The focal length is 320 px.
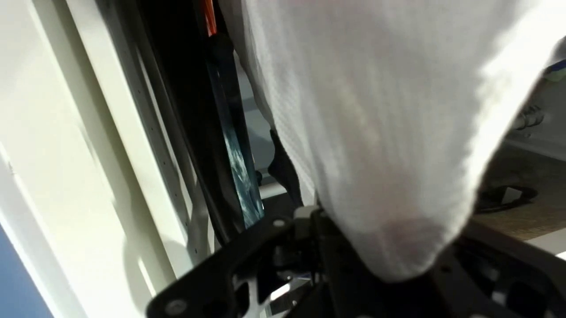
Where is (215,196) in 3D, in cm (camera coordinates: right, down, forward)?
(-5.8, 3.1, 27.4)

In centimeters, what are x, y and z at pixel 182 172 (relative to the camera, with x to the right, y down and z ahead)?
(-10.0, 1.1, 32.0)

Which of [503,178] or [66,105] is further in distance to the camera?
[503,178]

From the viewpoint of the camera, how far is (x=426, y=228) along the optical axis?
0.310 ft

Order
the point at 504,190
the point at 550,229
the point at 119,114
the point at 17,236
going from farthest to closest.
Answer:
the point at 504,190
the point at 550,229
the point at 119,114
the point at 17,236

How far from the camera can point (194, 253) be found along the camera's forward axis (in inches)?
12.22

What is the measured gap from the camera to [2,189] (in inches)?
5.46

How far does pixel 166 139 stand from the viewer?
0.29 m

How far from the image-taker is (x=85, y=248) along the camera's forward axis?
18.2cm

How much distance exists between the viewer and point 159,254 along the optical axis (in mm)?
295

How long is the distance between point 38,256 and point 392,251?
0.16 metres

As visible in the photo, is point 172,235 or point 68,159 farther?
point 172,235

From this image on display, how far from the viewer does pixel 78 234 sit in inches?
6.97

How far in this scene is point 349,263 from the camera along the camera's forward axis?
91 mm

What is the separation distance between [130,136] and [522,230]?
0.52 m

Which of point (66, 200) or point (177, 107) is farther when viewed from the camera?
point (177, 107)

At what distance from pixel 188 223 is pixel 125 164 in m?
0.08

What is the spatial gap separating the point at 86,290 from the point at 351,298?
16.0 centimetres

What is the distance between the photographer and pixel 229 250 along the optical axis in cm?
10.4

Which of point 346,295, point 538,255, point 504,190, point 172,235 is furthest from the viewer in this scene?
point 504,190

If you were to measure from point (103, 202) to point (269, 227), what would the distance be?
0.15 meters

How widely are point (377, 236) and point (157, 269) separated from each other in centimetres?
24.9

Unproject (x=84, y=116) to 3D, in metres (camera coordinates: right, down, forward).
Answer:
(-0.135, -0.030, 0.220)
